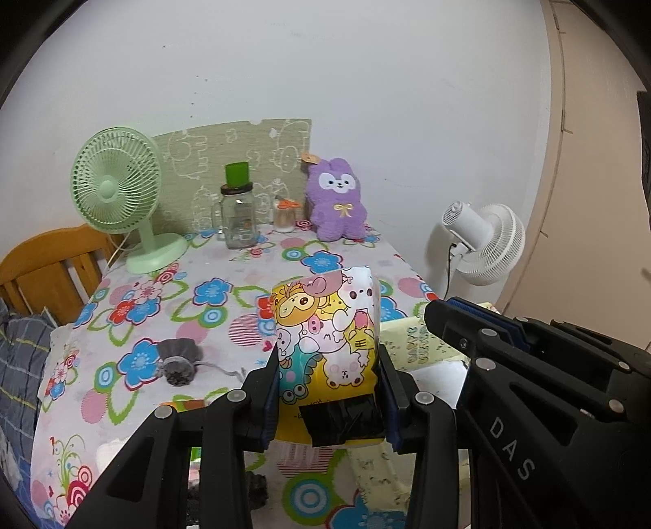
Input: A crop window starts centred on the image; to move it farther from the green fan, should it slide left or right?
Output: right
Input: If the image were flipped horizontally, which would be further left, the purple plush or the green fan?
Output: the purple plush
Input: If the lens is focused on the purple plush, should I tell the photographer to turn the focus farther or nearer to sharpen the green fan?
Output: nearer
Input: By the rule that equal-sized things look smaller with distance, which of two equal-sized objects at these positions would seem largest, the green fan or the purple plush?
Output: the green fan
